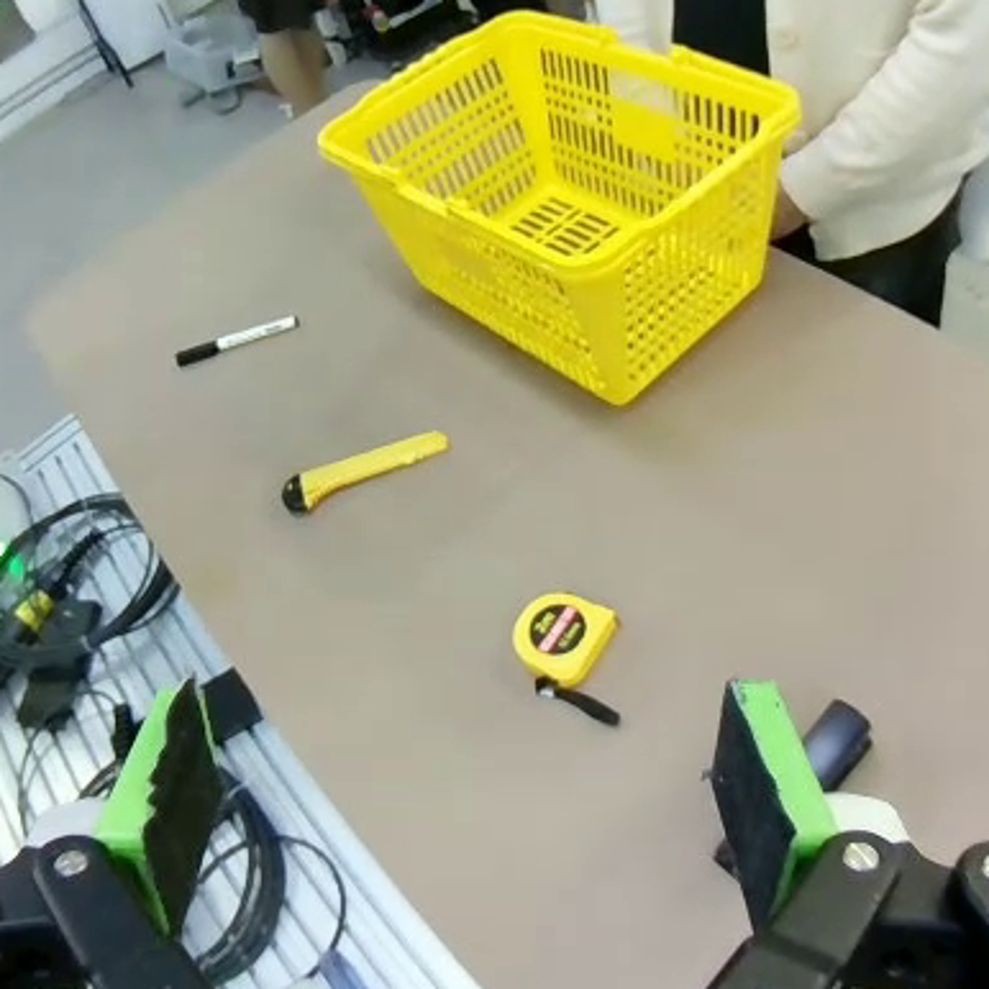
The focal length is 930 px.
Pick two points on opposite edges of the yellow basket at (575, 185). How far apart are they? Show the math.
True size ≈ 27.5 cm
Edges: (474, 317), (636, 52)
Size in the image = √((636 − 474)² + (317 − 52)²) = 311 px
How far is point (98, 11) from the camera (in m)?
3.858
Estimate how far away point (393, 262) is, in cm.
95.4
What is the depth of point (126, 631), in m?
0.892
